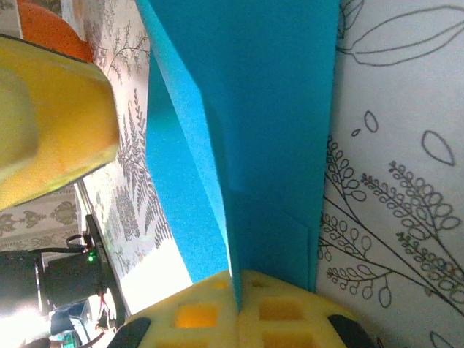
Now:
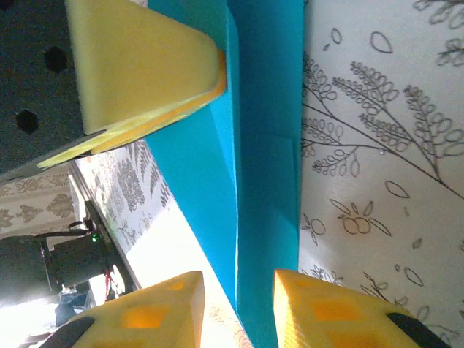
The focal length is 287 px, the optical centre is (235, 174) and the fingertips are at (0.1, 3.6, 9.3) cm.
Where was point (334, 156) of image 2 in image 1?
[356, 271]
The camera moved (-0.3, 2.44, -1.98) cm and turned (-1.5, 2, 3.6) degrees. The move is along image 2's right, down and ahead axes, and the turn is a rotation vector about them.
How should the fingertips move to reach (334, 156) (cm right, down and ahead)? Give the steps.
In image 1: (356, 271)
Lens distortion: small
Corrected for the turn = (356, 271) rotated by (1.5, -2, -3.6) degrees = (349, 254)
Disparity in y = 254 - 156 = 98 px
Pixels from centre = 254 - 174 = 80 px
Depth = (focal length · move down - pixels from centre · move ahead) / disparity = (287 · 2.44 - 80 · (-1.98)) / 98 = (700.28 - (-158.4)) / 98 = 858.68 / 98 = 8.8 cm
Right of the camera = (x - centre x) · depth / focal length = (334 - 235) · 8.8 / 287 = 3.0 cm
Down from the camera = (y - centre y) · depth / focal length = (156 - 174) · 8.8 / 287 = -0.6 cm
Offset = (right, down, depth) - fingertips = (3.0, -0.6, 8.8) - (0.1, 3.6, 9.3) = (2.9, -4.2, -0.5) cm
Between the fingers? no
